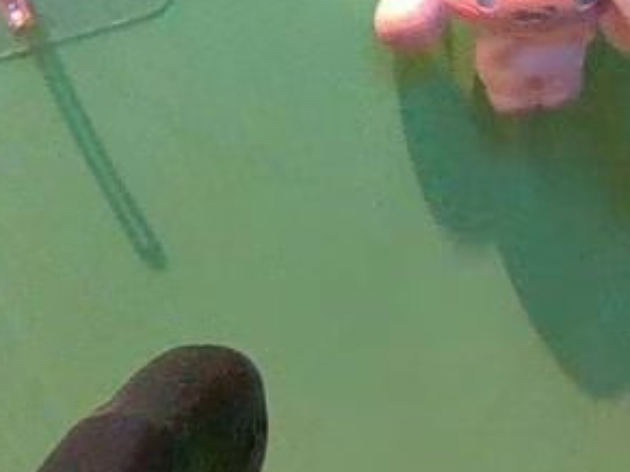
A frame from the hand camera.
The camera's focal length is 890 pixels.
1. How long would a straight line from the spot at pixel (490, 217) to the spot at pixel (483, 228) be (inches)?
Best guess: 0.1 inches.
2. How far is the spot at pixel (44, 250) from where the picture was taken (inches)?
Looks like 7.2 inches.
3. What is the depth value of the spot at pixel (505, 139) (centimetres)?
About 19.6 centimetres.
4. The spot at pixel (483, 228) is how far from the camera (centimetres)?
It's 20.2 centimetres away.
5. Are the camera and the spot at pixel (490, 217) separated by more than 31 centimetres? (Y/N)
N.
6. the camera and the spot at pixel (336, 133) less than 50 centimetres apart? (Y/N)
Y.
